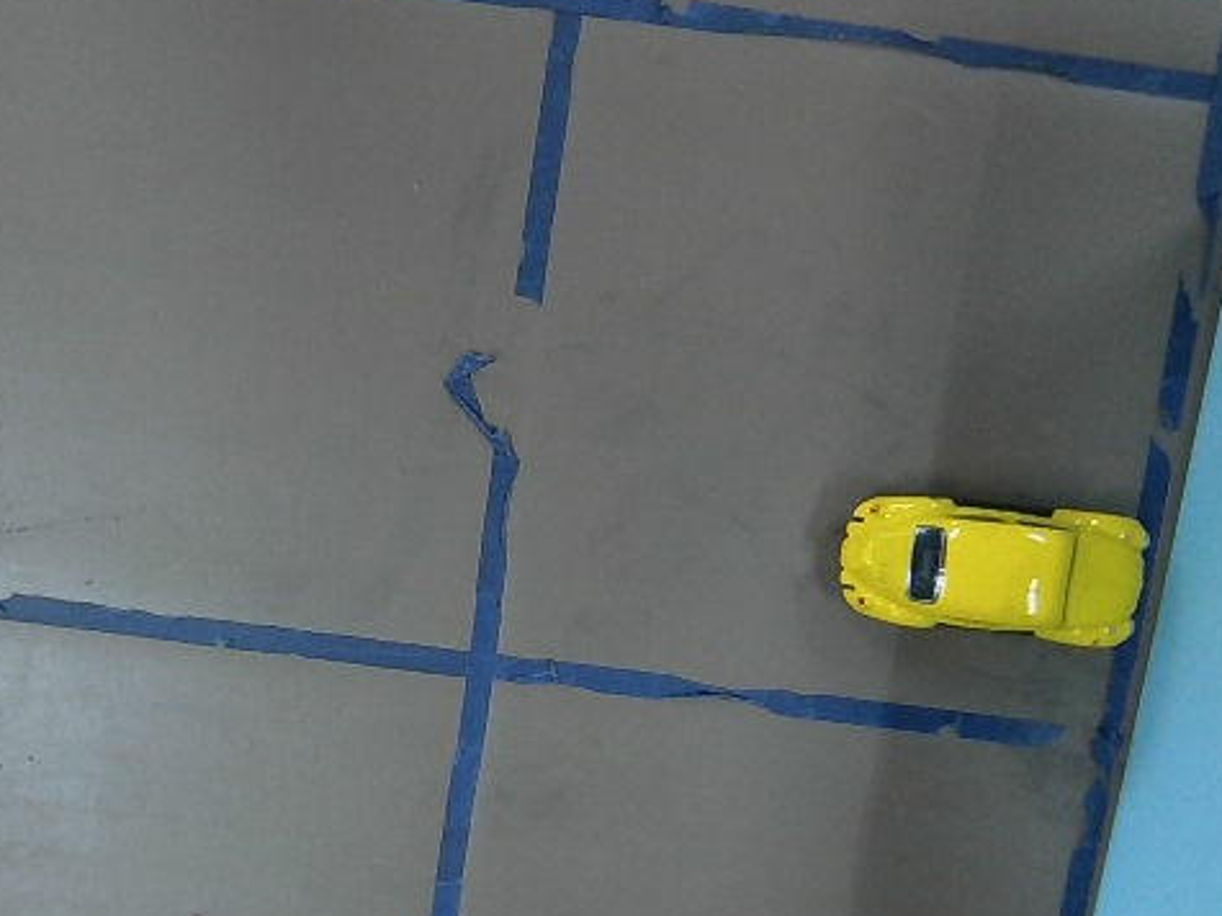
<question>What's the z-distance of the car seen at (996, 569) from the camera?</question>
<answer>About 403 millimetres from the camera.</answer>
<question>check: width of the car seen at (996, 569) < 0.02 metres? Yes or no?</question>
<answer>No.</answer>
